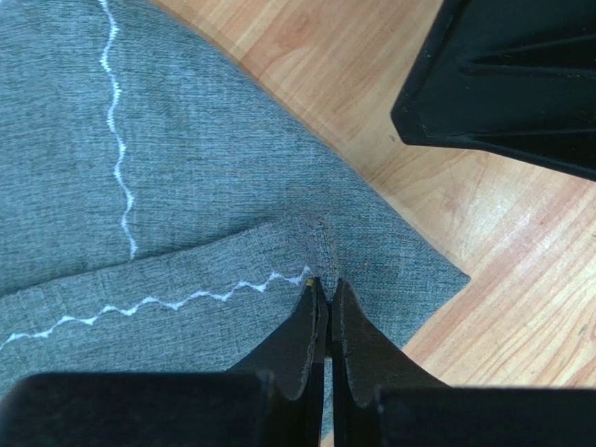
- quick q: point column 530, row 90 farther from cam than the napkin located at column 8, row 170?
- no
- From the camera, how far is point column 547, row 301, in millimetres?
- 187mm
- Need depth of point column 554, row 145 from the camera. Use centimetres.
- 9.9cm
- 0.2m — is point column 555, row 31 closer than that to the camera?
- yes
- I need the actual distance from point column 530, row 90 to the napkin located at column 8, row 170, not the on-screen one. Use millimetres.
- 224mm
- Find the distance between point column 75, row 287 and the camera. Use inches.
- 8.2in
